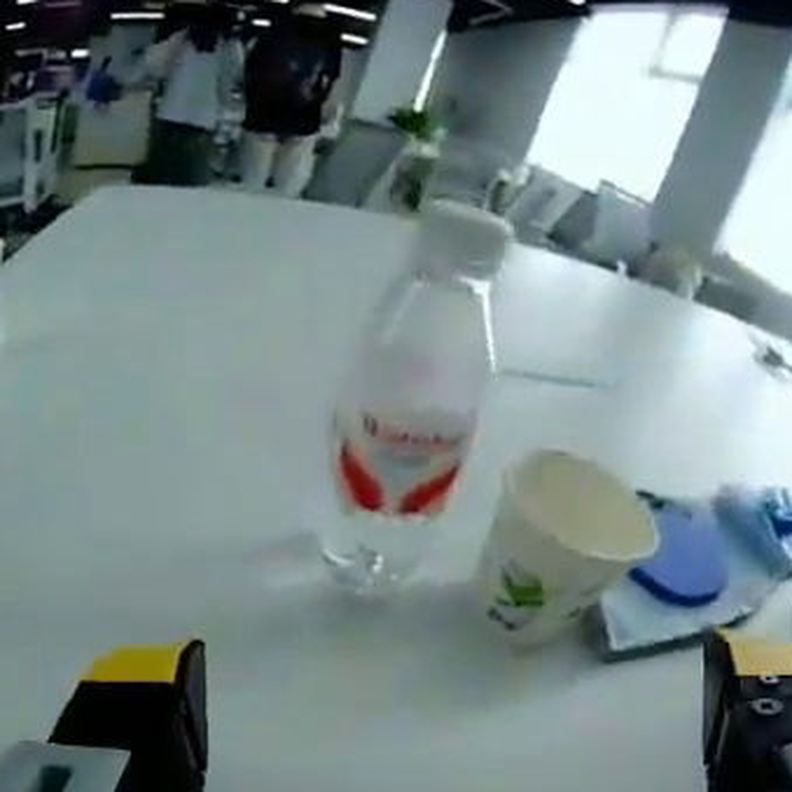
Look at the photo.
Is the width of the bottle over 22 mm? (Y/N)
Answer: Y
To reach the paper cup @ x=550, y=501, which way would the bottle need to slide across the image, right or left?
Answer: right
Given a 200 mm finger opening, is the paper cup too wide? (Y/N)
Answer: N
